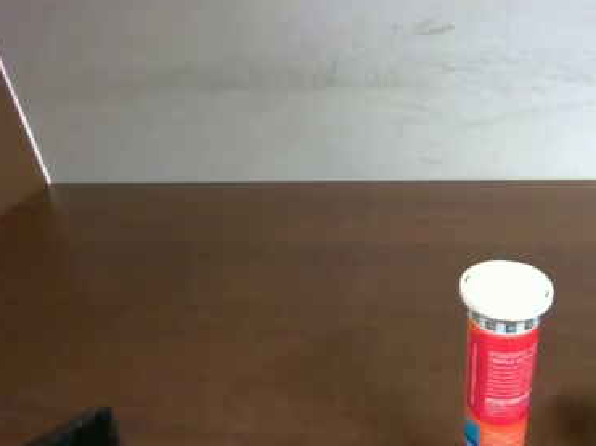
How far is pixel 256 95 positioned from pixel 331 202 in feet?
0.506

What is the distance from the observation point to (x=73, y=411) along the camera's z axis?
14.30 inches

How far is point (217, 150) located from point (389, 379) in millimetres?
421

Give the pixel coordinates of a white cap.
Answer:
(506, 291)

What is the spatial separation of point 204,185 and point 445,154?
0.307m

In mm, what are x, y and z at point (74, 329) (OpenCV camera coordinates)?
(-178, 87, 449)

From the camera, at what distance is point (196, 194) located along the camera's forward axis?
671mm

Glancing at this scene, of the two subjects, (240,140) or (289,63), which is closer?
(289,63)

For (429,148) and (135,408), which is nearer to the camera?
(135,408)

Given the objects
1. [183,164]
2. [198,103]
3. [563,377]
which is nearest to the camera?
[563,377]

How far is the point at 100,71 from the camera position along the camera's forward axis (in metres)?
0.673

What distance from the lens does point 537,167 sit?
0.570 m

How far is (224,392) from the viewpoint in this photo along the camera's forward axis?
1.163ft

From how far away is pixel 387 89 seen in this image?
0.581 metres

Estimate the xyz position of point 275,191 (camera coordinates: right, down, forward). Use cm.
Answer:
(-2.5, -3.7, 64.9)

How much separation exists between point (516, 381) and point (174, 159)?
1.927 ft

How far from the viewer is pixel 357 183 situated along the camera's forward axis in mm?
637

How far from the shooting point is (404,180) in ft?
2.049
